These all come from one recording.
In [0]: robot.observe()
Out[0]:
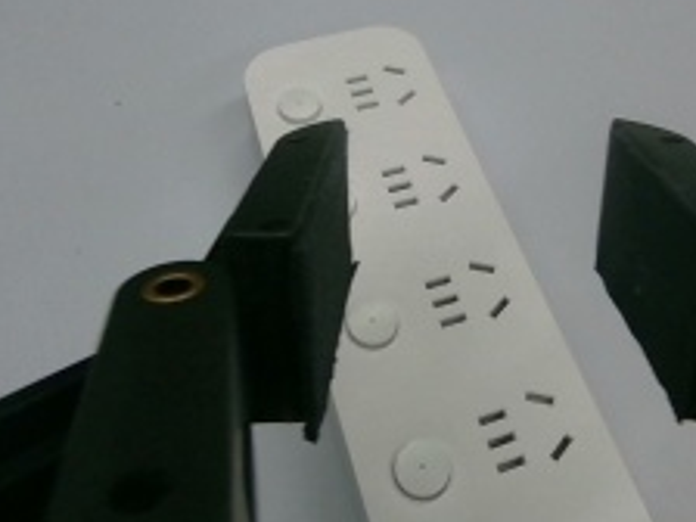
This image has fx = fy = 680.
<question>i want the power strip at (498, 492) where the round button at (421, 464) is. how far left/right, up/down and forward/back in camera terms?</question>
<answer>1.9 centimeters to the left, 0.7 centimeters up and 0.1 centimeters forward</answer>
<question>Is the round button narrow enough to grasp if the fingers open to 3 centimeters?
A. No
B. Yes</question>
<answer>B.</answer>
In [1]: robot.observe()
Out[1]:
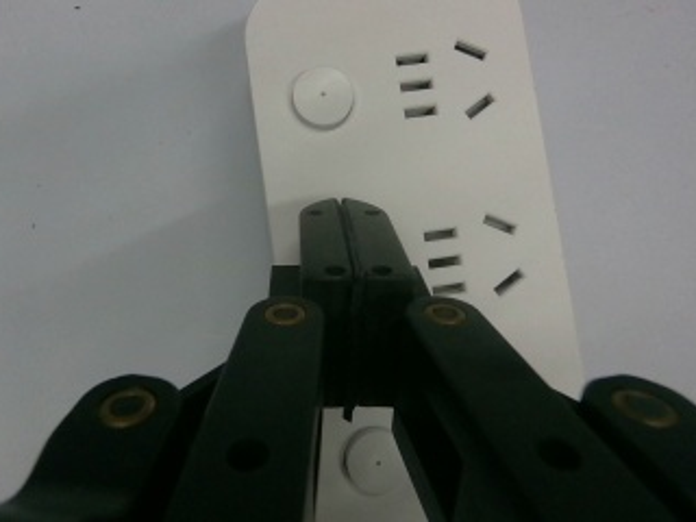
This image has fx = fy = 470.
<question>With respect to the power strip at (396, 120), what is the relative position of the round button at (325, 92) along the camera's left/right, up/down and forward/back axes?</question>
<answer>1.7 centimeters to the left, 0.7 centimeters up and 0.1 centimeters back</answer>
